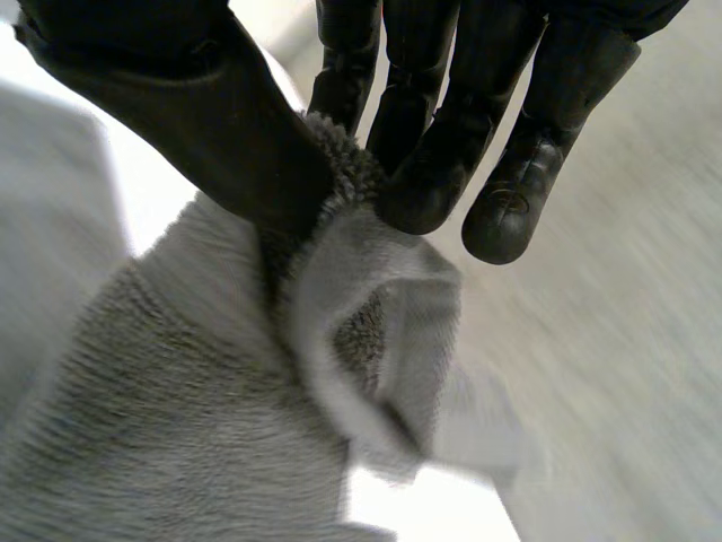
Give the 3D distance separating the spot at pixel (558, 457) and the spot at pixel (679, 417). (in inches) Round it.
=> 6 inches
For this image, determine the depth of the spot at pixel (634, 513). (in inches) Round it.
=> 21 inches
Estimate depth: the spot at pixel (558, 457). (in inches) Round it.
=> 23 inches
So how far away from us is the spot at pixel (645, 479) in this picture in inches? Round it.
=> 21 inches
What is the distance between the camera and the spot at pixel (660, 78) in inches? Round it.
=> 22 inches
